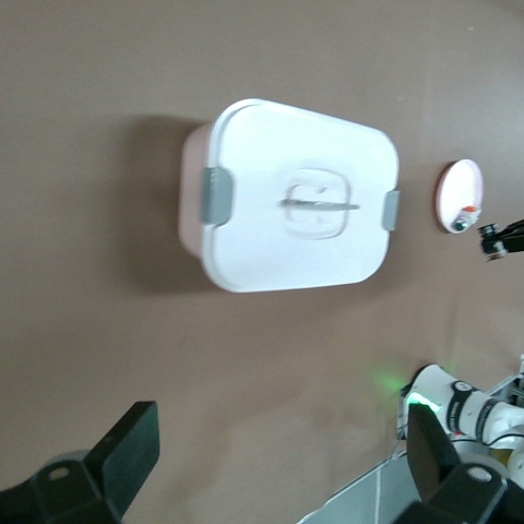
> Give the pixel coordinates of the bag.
The camera can't see the bag from here.
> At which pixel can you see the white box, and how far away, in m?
x=296, y=195, 0.564 m
